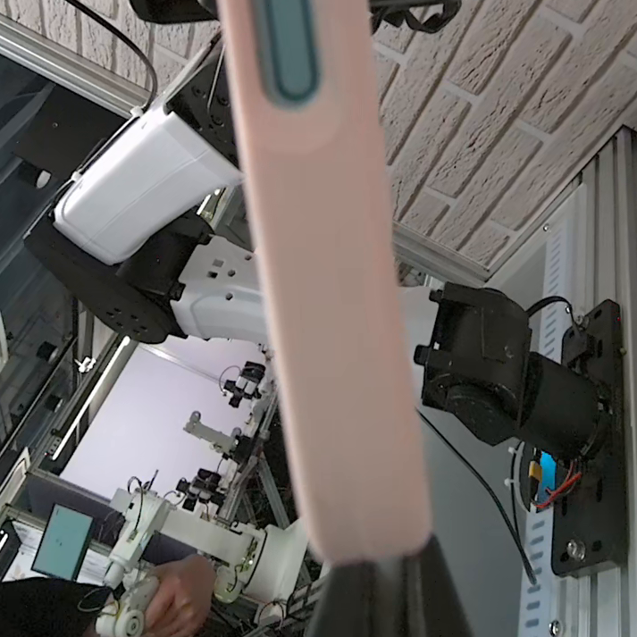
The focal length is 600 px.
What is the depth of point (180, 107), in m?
0.308
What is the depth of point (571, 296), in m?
0.602
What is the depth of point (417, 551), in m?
0.076
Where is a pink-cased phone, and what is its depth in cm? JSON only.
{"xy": [305, 33], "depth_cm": 6.3}
